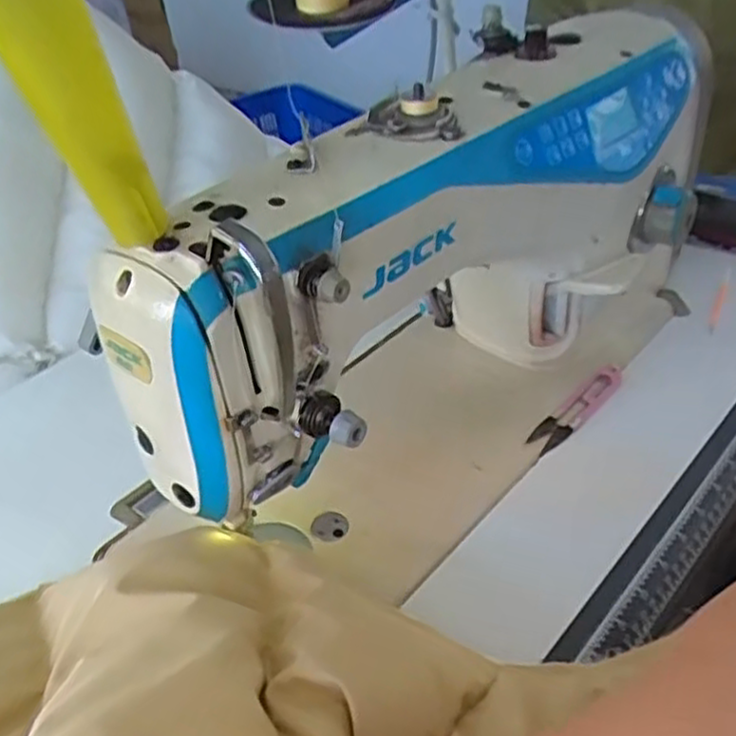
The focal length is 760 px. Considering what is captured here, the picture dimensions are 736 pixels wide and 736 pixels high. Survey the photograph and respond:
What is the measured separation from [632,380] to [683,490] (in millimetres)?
108

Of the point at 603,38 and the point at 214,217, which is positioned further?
the point at 603,38

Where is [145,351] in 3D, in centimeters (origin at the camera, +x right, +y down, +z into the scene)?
(-9.9, -0.7, 33.8)

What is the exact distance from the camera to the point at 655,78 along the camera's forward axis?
505 mm

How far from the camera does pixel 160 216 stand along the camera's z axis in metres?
0.340

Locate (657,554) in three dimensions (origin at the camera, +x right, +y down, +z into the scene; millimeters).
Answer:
(173, 111, 451)

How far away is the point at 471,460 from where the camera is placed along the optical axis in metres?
0.521

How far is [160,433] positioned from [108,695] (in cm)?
12.2

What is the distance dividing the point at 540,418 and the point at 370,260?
222mm

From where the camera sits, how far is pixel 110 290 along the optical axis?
34.2 centimetres

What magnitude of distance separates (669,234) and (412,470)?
0.837 ft

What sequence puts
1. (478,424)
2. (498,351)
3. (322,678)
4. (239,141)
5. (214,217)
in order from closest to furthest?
(322,678) < (214,217) < (478,424) < (498,351) < (239,141)

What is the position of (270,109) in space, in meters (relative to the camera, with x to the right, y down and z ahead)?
(-0.303, -0.801, 2.350)

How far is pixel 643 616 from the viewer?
1.395ft

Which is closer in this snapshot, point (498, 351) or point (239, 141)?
point (498, 351)

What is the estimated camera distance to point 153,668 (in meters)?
0.313

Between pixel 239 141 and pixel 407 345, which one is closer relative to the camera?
pixel 407 345

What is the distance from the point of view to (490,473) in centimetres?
51.1

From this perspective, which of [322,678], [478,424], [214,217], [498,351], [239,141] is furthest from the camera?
[239,141]

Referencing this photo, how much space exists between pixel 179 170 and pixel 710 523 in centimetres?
64.9

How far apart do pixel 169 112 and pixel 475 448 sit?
0.540 metres

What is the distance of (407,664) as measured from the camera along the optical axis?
34.9 cm

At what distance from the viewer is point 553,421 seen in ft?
1.781
